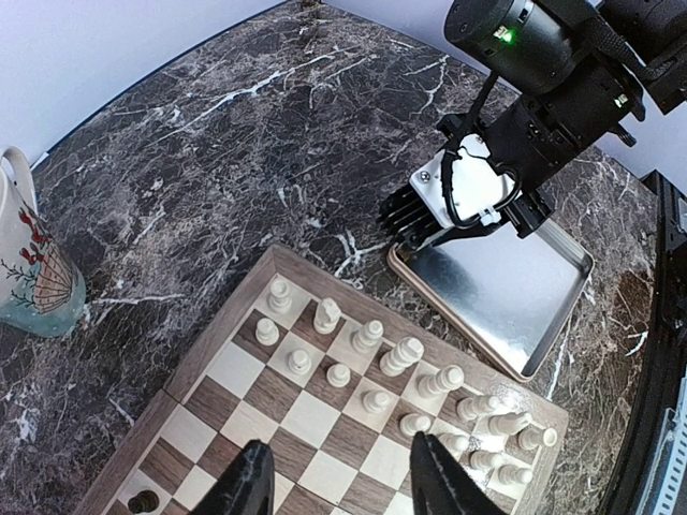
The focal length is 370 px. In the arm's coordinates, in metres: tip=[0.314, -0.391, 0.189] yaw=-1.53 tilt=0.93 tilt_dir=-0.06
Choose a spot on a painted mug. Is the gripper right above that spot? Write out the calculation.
Painted mug: pixel (41, 283)
Where the gripper would land: (313, 449)
Error right in the image ≈ -0.201 m
Error up in the image ≈ 0.088 m
Image right, in the arm's axes = (cos(yaw), sin(yaw)) = (cos(-1.53), sin(-1.53)) = (0.041, -0.999)
Image up, in the arm's axes = (-sin(yaw), cos(yaw)) = (0.999, 0.041)
Move = error right × image right + error up × image up = -0.201 × (0.041, -0.999) + 0.088 × (0.999, 0.041) = (0.080, 0.204) m
Target = tip + move = (0.314, -0.391) + (0.080, 0.204) = (0.394, -0.187) m
Length of the move = √(0.080² + 0.204²) = 0.219 m
Lined up (within 0.02 m)? 0.219 ≥ 0.02, so no
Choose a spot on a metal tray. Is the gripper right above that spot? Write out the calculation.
Metal tray: pixel (507, 290)
Where the gripper would land: (313, 449)
Error right in the image ≈ 0.179 m
Error up in the image ≈ 0.131 m
Image right, in the arm's axes = (cos(yaw), sin(yaw)) = (cos(-1.53), sin(-1.53)) = (0.041, -0.999)
Image up, in the arm's axes = (-sin(yaw), cos(yaw)) = (0.999, 0.041)
Move = error right × image right + error up × image up = 0.179 × (0.041, -0.999) + 0.131 × (0.999, 0.041) = (0.138, -0.173) m
Target = tip + move = (0.314, -0.391) + (0.138, -0.173) = (0.452, -0.564) m
Length of the move = √(0.138² + (-0.173)²) = 0.221 m
Lined up (within 0.02 m)? 0.221 ≥ 0.02, so no
